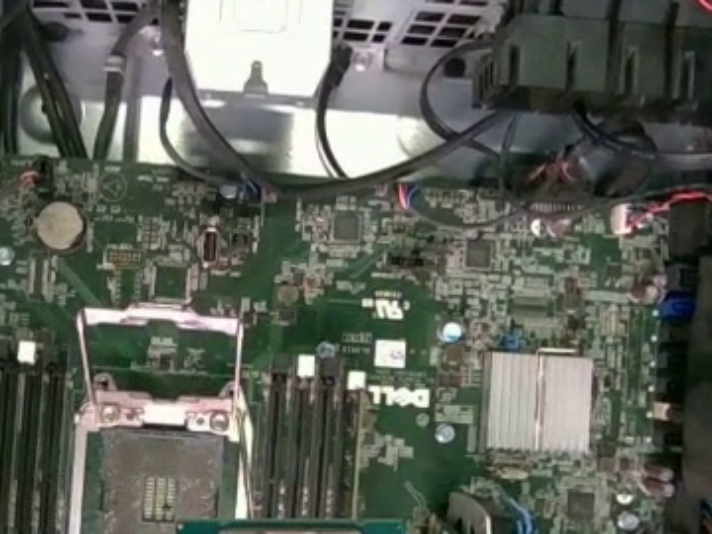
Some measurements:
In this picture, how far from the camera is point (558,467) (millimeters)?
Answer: 351 millimeters
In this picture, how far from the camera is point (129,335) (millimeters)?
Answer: 326 millimeters
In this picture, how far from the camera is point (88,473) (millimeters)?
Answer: 316 millimeters
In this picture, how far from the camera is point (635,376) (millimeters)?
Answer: 360 millimeters
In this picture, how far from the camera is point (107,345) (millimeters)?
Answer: 324 millimeters
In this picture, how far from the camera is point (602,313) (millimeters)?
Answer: 360 millimeters
